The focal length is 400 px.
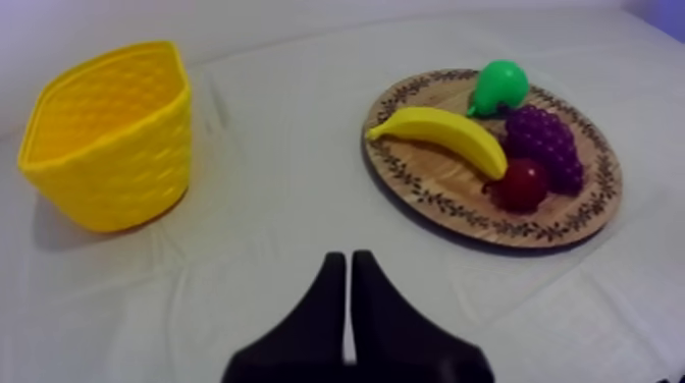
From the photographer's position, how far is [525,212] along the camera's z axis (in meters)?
0.363

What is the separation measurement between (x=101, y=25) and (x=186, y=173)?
380mm

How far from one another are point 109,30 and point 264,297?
0.542m

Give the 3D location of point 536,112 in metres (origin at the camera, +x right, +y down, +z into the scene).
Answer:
(0.225, -0.095, 0.411)

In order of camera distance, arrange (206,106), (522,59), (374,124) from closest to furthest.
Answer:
(374,124) → (206,106) → (522,59)

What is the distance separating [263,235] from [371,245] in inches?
4.07

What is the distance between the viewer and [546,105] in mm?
505

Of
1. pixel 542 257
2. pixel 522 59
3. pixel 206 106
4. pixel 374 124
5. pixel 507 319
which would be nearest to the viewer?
pixel 507 319

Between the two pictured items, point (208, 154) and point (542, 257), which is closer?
point (542, 257)

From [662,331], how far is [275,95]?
1.835 feet

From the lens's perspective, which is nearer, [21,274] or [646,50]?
[21,274]

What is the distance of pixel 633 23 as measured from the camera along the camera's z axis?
0.843 metres

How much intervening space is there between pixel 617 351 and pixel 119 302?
447 millimetres

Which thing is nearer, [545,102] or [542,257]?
[542,257]

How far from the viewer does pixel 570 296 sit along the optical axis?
297mm

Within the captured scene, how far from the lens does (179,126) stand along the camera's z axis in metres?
0.351

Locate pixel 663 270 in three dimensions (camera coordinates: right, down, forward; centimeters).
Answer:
(32.6, 7.7, 29.7)

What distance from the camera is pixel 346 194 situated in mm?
407

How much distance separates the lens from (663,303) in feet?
0.890

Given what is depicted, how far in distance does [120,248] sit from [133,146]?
0.123m

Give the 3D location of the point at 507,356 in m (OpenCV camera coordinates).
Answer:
(0.126, 0.124, 0.265)

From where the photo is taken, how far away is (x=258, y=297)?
32.2cm

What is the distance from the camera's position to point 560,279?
31.2 centimetres
